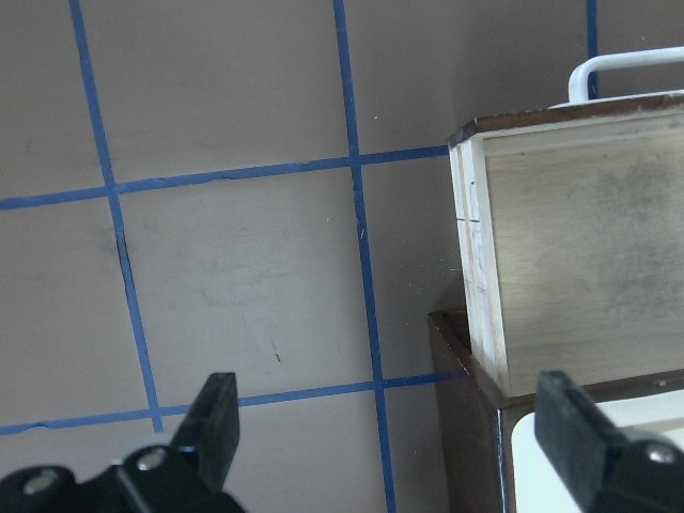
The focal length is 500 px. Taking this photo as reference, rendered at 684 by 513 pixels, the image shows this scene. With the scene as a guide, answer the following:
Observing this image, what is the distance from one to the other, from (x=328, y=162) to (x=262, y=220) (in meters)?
0.087

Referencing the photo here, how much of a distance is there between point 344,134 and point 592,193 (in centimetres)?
22.8

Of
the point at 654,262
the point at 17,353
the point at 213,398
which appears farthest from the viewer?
the point at 17,353

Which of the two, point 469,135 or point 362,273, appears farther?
point 362,273

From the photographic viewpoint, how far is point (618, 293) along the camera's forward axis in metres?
0.393

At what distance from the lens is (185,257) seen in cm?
50.0

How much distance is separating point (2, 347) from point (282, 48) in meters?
0.413

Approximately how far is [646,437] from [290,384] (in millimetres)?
338

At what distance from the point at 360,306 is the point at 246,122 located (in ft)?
0.705

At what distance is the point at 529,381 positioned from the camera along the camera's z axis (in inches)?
15.64

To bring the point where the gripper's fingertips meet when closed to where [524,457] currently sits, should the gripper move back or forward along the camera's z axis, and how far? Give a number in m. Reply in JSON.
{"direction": "forward", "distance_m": 0.145}

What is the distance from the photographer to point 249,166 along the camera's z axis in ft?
1.599

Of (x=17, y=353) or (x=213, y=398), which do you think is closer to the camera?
(x=213, y=398)

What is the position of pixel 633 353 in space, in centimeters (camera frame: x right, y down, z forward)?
(22.6, 7.8, 39.7)

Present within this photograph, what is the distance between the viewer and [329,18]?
1.531ft

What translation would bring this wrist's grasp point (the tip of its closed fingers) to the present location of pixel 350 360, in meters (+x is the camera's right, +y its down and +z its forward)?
(-0.012, 0.072, 0.367)

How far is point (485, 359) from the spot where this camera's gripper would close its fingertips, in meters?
0.229

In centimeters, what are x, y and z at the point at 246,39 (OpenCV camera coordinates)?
(-9.7, -20.3, 46.7)

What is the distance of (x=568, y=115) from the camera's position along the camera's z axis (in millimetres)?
314

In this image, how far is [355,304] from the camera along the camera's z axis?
0.516 metres

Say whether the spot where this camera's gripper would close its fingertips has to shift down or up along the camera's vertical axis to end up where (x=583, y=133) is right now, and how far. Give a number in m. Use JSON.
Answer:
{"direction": "up", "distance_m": 0.121}

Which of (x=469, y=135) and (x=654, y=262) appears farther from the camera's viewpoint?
(x=654, y=262)

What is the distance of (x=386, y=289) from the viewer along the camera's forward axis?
1.688 feet

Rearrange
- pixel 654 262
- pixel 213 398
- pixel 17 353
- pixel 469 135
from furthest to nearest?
pixel 17 353 > pixel 654 262 > pixel 469 135 > pixel 213 398

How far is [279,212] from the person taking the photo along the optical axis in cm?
49.6

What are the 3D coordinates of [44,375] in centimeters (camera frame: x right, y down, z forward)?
(-31.7, 12.4, 51.5)

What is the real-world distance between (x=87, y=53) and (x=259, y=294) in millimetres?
277
